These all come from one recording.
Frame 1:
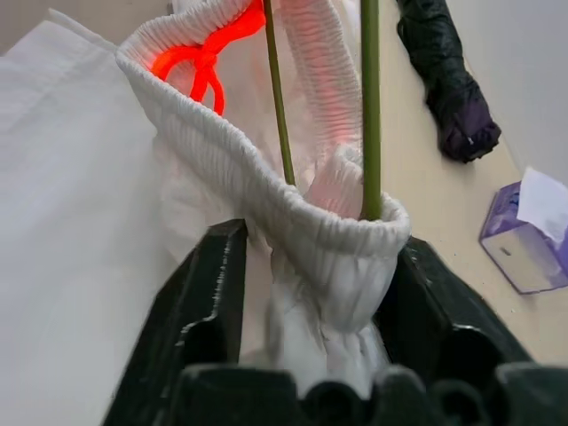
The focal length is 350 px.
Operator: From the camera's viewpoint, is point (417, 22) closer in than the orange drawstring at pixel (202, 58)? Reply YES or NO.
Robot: NO
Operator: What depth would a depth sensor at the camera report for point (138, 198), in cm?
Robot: Looks like 21 cm.
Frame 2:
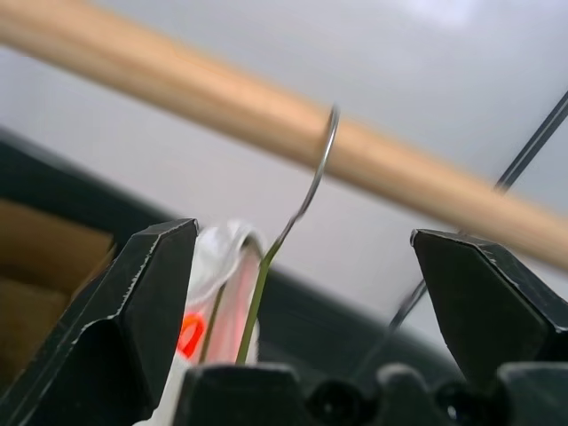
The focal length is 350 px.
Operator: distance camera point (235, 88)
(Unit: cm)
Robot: Around 13 cm.
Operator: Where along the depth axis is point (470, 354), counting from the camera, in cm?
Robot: It's about 8 cm away.
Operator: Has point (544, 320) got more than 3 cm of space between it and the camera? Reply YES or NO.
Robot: YES
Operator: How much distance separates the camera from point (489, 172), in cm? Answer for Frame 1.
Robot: The depth is 51 cm.
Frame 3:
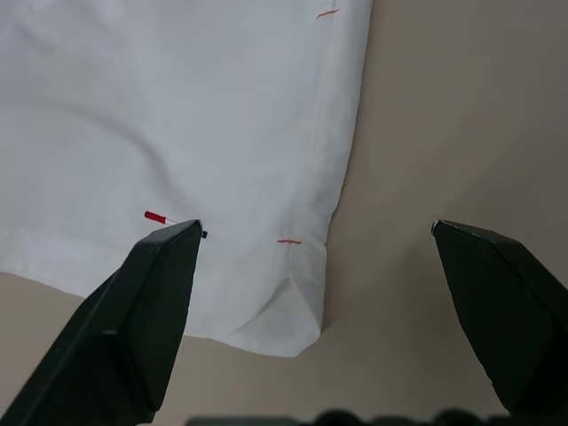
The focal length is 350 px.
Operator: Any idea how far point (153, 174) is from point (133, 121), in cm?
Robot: That's roughly 4 cm.
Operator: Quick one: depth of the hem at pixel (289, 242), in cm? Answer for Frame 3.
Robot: Its depth is about 15 cm.
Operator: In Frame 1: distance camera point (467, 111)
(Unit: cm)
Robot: 44 cm from the camera.
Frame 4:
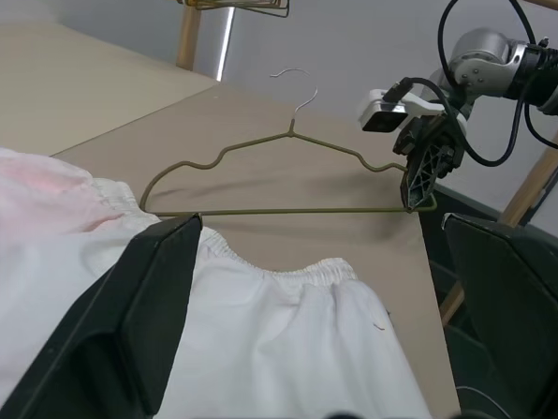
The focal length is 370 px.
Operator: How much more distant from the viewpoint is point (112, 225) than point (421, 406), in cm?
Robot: 6 cm behind.
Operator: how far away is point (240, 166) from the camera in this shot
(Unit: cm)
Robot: 45 cm from the camera.
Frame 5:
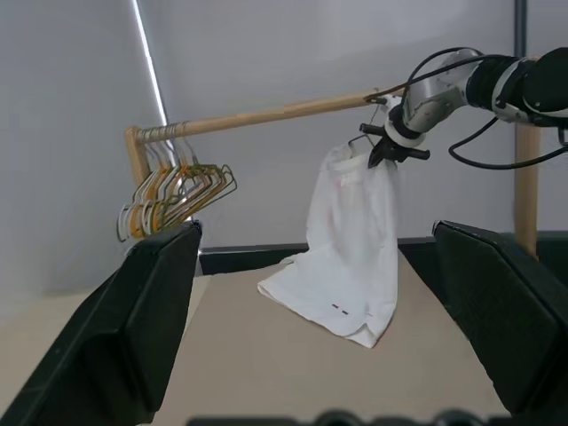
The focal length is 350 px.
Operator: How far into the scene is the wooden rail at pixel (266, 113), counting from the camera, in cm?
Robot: Close to 73 cm.
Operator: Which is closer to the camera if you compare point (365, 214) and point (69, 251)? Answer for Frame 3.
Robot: Point (365, 214) sits closer.
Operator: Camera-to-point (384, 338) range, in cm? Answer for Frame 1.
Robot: It's roughly 7 cm from the lens.
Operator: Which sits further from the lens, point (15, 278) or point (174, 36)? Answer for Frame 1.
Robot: Probably point (15, 278).
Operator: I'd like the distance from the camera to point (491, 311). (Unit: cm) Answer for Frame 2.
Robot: It's about 7 cm away.
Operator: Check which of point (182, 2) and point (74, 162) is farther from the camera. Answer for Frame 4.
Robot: Point (182, 2) lies farther out.
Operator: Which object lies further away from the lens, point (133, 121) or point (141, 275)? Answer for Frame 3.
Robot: Point (133, 121) is more distant.
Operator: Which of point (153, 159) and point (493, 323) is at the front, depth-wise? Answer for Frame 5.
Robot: Point (493, 323) is the nearer one.
